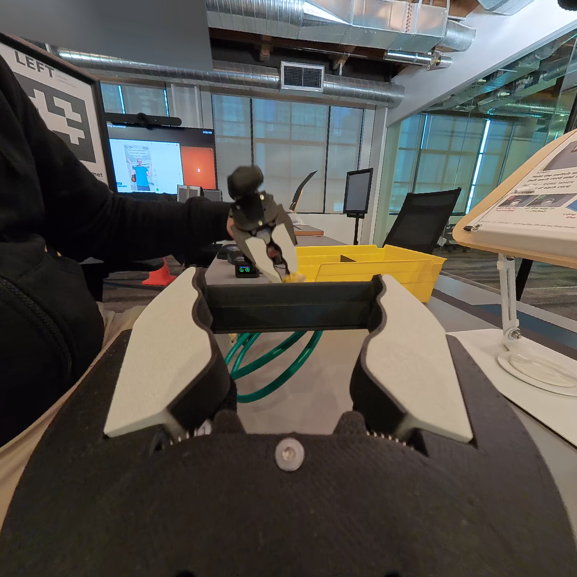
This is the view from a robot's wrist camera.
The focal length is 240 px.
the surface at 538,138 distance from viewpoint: 4.10 m
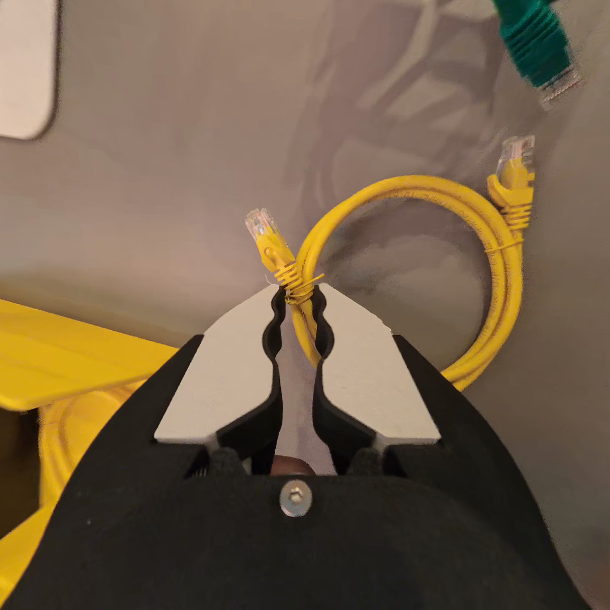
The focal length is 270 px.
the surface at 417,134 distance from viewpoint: 0.15 m
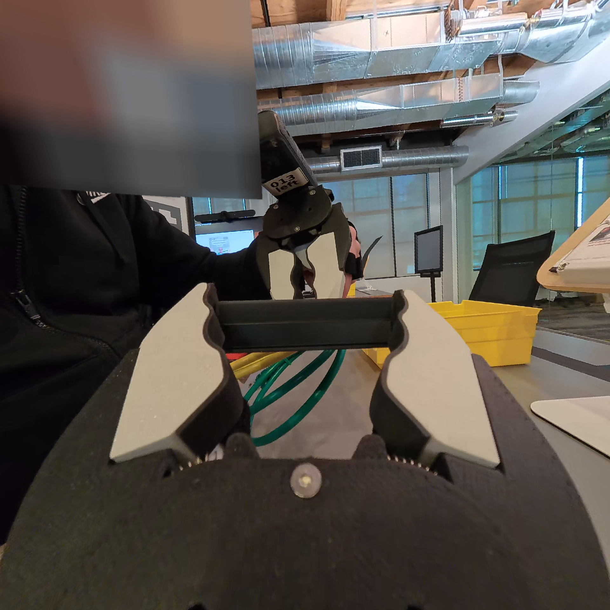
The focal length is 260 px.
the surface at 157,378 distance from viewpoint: 0.07 m
